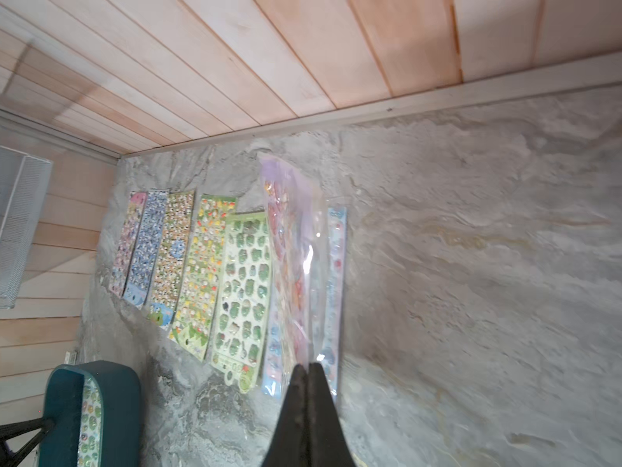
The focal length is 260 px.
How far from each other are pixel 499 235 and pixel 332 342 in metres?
0.168

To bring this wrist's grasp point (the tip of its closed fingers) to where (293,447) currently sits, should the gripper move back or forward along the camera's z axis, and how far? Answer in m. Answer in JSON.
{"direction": "back", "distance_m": 0.034}

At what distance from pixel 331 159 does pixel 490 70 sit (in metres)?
0.160

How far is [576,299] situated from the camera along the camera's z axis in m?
0.163

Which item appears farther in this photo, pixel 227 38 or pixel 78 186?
pixel 78 186

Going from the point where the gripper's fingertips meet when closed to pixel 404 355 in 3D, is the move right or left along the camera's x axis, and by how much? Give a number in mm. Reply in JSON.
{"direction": "right", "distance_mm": 77}

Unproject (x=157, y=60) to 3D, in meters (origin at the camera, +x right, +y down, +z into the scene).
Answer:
(-0.194, -0.204, 0.328)

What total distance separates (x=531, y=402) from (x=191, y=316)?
16.58 inches

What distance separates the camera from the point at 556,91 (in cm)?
18.6

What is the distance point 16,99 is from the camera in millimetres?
525

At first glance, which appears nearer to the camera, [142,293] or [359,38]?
[359,38]

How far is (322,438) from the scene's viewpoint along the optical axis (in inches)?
2.48

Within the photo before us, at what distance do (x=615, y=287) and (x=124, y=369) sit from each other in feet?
1.926

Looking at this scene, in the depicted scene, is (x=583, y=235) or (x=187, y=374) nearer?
(x=583, y=235)

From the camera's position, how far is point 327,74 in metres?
0.282

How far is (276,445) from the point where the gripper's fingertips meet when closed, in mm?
35

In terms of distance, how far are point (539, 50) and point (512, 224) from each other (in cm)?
12.4

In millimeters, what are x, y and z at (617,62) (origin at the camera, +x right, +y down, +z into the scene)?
(202, -105, 171)

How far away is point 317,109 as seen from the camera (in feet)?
1.109

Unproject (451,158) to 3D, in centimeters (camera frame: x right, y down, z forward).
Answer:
(11.9, -6.0, 22.0)

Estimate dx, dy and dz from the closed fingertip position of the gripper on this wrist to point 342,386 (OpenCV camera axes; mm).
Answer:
(29, 85, 152)

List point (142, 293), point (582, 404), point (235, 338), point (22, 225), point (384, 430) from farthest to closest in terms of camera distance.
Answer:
point (22, 225)
point (142, 293)
point (235, 338)
point (384, 430)
point (582, 404)

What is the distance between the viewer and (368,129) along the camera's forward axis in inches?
10.85

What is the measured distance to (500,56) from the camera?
0.207 metres

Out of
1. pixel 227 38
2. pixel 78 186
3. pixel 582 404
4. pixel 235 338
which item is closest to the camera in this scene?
pixel 582 404

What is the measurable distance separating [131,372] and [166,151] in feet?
1.379

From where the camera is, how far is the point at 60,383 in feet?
1.413
